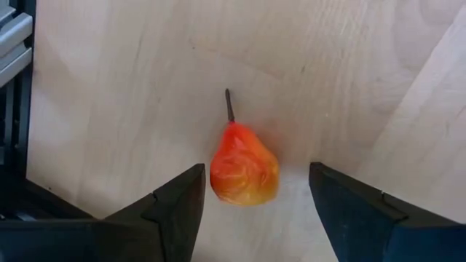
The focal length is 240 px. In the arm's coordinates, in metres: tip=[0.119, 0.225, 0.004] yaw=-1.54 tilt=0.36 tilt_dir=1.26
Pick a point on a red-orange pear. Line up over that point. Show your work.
Red-orange pear: at (245, 168)
Going straight down, the gripper lands at: (256, 171)
Offset right in the image ≈ -0.001 m
Offset up in the image ≈ 0.008 m
Image right, in the arm's axes = (cos(yaw), sin(yaw)) = (cos(-1.54), sin(-1.54)) = (0.031, -1.000)
Image up, in the arm's axes = (-sin(yaw), cos(yaw)) = (1.000, 0.031)
Move = offset right × image right + offset up × image up = -0.001 × (0.031, -1.000) + 0.008 × (1.000, 0.031) = (0.008, 0.001) m
Target = tip + move = (0.119, 0.225) + (0.008, 0.001) = (0.127, 0.226) m
Distance to move = √(0.008² + 0.001²) = 0.008 m
Lined up before the move (within 0.02 m)? 0.008 < 0.02, so yes
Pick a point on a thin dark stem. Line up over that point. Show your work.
Thin dark stem: at (227, 91)
Going straight down, the gripper lands at: (256, 171)
Offset right in the image ≈ -0.014 m
Offset up in the image ≈ 0.036 m
Image right, in the arm's axes = (cos(yaw), sin(yaw)) = (cos(-1.54), sin(-1.54)) = (0.031, -1.000)
Image up, in the arm's axes = (-sin(yaw), cos(yaw)) = (1.000, 0.031)
Move = offset right × image right + offset up × image up = -0.014 × (0.031, -1.000) + 0.036 × (1.000, 0.031) = (0.036, 0.015) m
Target = tip + move = (0.119, 0.225) + (0.036, 0.015) = (0.155, 0.240) m
Distance to move = √(0.036² + 0.015²) = 0.039 m
Lined up before the move (within 0.02 m)? 0.039 ≥ 0.02, so no
